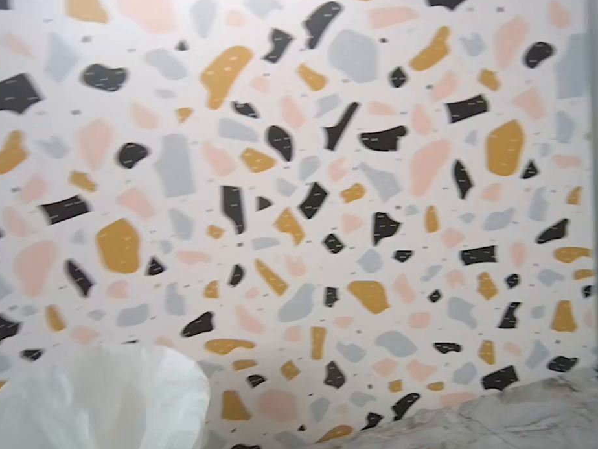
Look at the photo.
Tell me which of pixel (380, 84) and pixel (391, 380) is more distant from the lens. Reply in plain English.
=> The farther one is pixel (391, 380).
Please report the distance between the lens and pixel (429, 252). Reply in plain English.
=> Close to 0.564 metres.
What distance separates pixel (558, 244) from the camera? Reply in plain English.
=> Somewhere near 0.546 metres.
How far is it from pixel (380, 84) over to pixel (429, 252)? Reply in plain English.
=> 0.210 metres or so.
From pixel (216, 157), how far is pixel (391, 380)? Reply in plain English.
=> Around 0.371 metres, point to point.
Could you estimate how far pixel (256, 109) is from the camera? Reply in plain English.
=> The depth is 0.540 metres.
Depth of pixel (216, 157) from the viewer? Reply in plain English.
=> It's 0.556 metres away.
